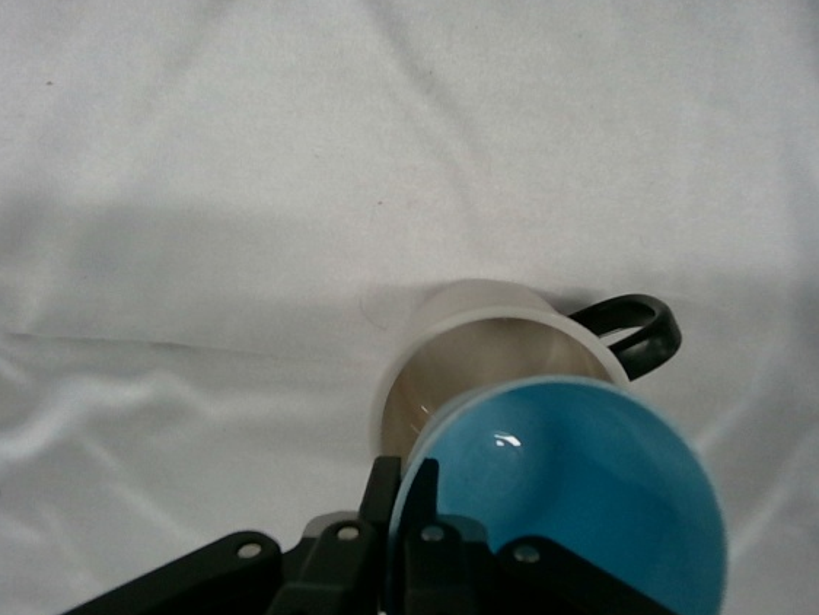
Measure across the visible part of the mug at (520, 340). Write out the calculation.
Real size ≈ 12.9 cm
Edge pixels: (379, 387), (653, 297)
Apparent size = √((653 - 379)² + (387 - 297)²) = 288 px
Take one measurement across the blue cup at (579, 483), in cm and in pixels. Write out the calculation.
Real size ≈ 7.9 cm
Edge pixels: (419, 437), (722, 525)
Apparent size = √((722 - 419)² + (525 - 437)²) = 316 px
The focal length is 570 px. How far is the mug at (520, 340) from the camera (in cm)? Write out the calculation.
Depth = focal length · real size / apparent size = 570 · 12.9 / 288 = 25.5 cm
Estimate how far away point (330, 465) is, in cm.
29.1
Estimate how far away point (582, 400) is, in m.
0.17
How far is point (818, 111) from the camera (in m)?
0.26
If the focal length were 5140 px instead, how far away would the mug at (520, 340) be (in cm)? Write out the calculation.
Depth = focal length · real size / apparent size = 5140 · 12.9 / 288 = 230.2 cm
